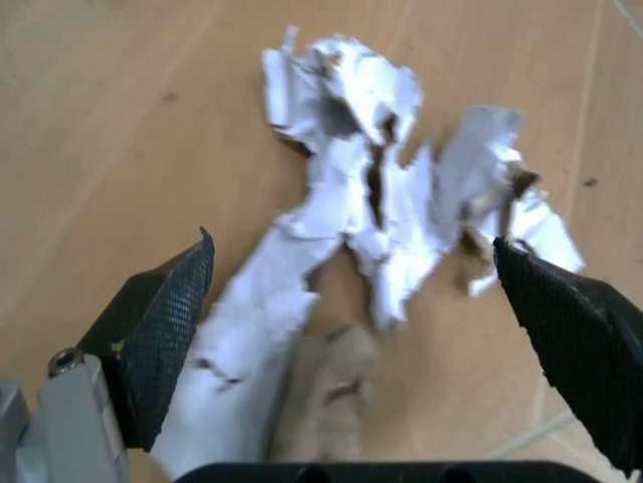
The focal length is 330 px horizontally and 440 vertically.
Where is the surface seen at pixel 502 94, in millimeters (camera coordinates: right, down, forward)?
(140, -85, 245)

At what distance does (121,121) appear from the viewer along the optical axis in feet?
0.77

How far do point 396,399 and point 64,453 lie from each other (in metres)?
0.16

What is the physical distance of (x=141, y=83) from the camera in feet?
0.81

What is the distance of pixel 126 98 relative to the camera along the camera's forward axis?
24.2cm

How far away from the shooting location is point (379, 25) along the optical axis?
10.45 inches

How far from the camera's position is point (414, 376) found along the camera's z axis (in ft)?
0.60

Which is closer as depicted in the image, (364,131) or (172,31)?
(364,131)

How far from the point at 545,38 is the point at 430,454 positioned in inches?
10.21

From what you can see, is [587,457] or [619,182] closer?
[587,457]

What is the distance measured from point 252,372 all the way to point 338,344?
1.81 inches

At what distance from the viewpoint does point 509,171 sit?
0.18m

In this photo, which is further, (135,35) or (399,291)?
(135,35)

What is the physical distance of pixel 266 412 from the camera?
159mm

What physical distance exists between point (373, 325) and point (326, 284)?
3.2cm

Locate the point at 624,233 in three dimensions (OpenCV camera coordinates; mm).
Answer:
(200, -5, 211)

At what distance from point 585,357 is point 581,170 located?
19.7 centimetres

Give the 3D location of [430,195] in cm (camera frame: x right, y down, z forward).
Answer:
(7.0, -2.2, 20.1)

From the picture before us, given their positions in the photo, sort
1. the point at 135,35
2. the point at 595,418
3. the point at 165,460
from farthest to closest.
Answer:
the point at 135,35 → the point at 165,460 → the point at 595,418

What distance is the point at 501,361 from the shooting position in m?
0.19

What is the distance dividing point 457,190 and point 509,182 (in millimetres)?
27

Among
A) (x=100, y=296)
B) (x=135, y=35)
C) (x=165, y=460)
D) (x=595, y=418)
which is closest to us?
(x=595, y=418)

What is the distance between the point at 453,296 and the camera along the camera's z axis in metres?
0.20
